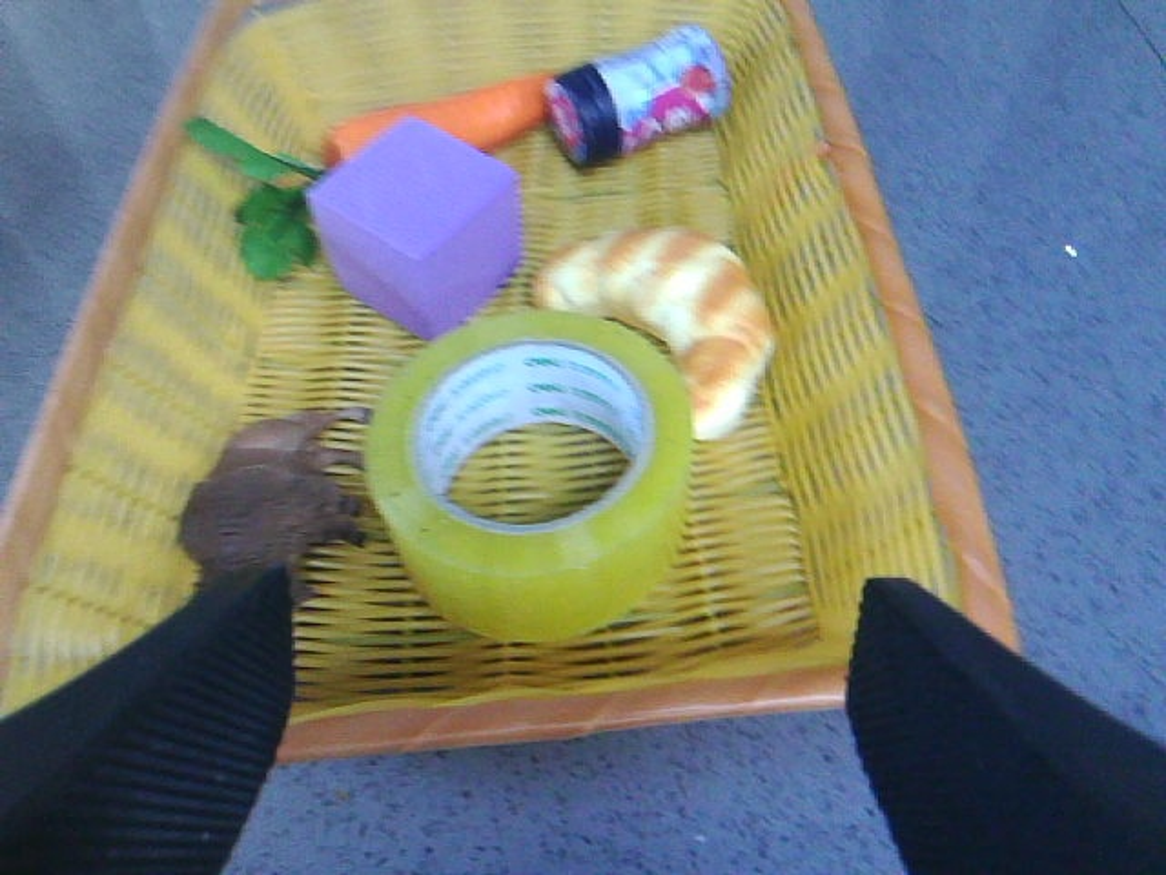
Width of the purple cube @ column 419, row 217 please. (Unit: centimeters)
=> About 8.4cm across.
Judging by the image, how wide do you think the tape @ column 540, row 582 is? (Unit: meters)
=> It's about 0.104m across.
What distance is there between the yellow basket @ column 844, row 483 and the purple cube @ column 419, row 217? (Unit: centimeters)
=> I'd say 18.8cm.
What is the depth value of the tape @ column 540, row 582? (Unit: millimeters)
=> Roughly 267mm.
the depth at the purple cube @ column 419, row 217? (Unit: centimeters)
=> Depth: 35.2cm.
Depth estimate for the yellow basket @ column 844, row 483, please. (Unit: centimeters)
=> 31.0cm from the camera.
